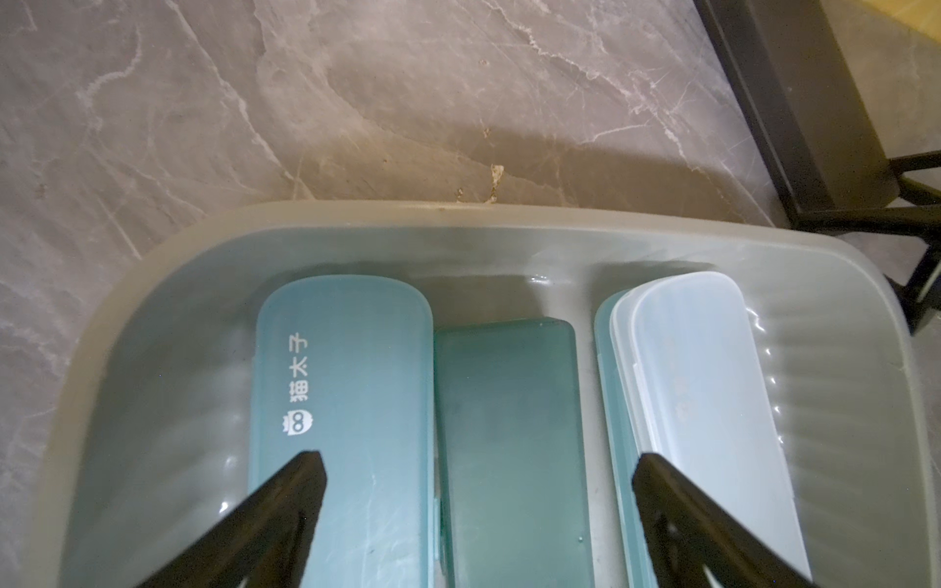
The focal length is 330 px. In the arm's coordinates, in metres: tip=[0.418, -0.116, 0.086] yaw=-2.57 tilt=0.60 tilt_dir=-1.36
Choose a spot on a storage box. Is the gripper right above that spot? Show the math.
Storage box: pixel (458, 216)
Going straight down, the gripper lands at: (443, 414)
Offset right in the picture ≈ -0.001 m
Offset up in the picture ≈ 0.076 m
Picture right, in the arm's axes = (cos(yaw), sin(yaw)) = (cos(-2.57), sin(-2.57)) = (-0.841, -0.541)
Picture up, in the arm's axes = (-sin(yaw), cos(yaw)) = (0.541, -0.841)
Move = offset right × picture right + offset up × picture up = -0.001 × (-0.841, -0.541) + 0.076 × (0.541, -0.841) = (0.042, -0.063) m
New position = tip + move = (0.418, -0.116) + (0.042, -0.063) = (0.460, -0.179) m
Length of the move = √(0.042² + (-0.063)²) = 0.076 m
Lined up (within 0.02 m)? 0.076 ≥ 0.02, so no
